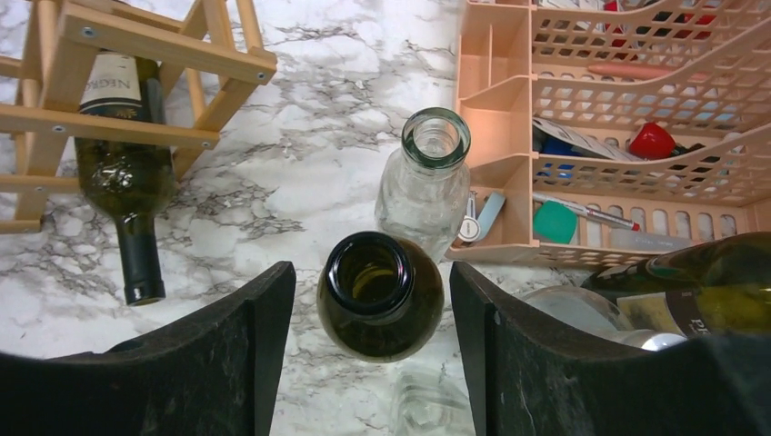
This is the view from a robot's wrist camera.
<question>Would packing the wine bottle at (692, 292) away shrink the tally of items right of the gripper in the camera's view?</question>
<answer>yes</answer>
<question>To drag the wine rack at (73, 26) toward the centre of the photo, which way should it be pulled, left or right?</question>
<answer>right</answer>
